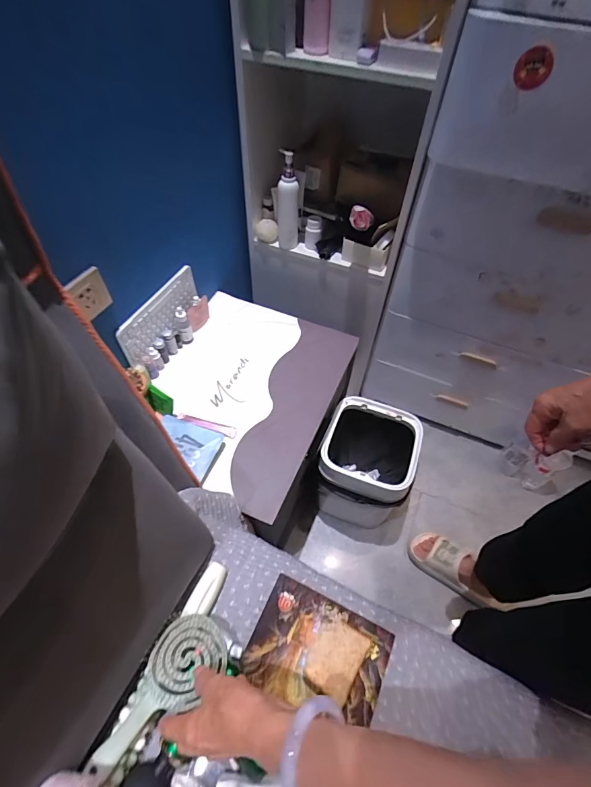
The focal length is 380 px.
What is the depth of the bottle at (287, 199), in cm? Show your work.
Endpoints: (287, 150), (287, 249)
True span ~ 24.1 cm
Span in pixels = 249 - 150 = 99 px
Depth = focal length * true span / span in pixels = 380 * 24.1 / 99 = 92.5 cm
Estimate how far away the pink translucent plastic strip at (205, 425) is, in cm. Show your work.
Endpoints: (175, 416), (234, 438)
True span ~ 12.9 cm
Span in pixels = sqrt((234 - 175)**2 + (438 - 416)**2) = 63 px
Depth = focal length * true span / span in pixels = 380 * 12.9 / 63 = 77.8 cm
